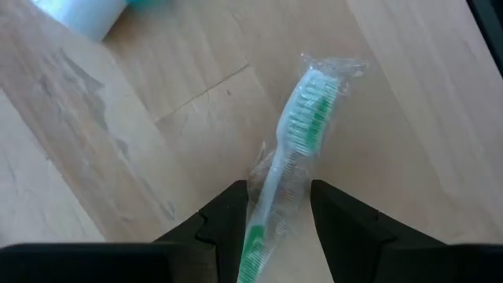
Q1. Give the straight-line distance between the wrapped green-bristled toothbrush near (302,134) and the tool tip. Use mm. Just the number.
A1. 26

